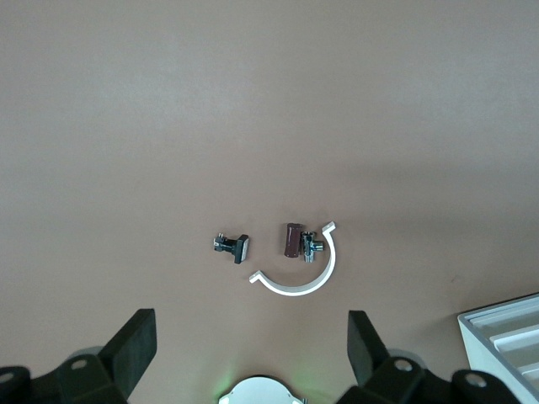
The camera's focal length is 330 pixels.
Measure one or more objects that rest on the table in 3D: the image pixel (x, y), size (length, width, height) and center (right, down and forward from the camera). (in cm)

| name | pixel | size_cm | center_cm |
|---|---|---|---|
| dark brown cylinder | [294, 230] | [6.0, 2.8, 2.6] | [4.6, 7.1, 62.3] |
| black metal connector | [237, 247] | [6.2, 4.8, 3.0] | [-7.3, 8.8, 63.2] |
| white curved plastic part | [320, 280] | [19.6, 9.8, 2.1] | [6.7, 12.8, 63.8] |

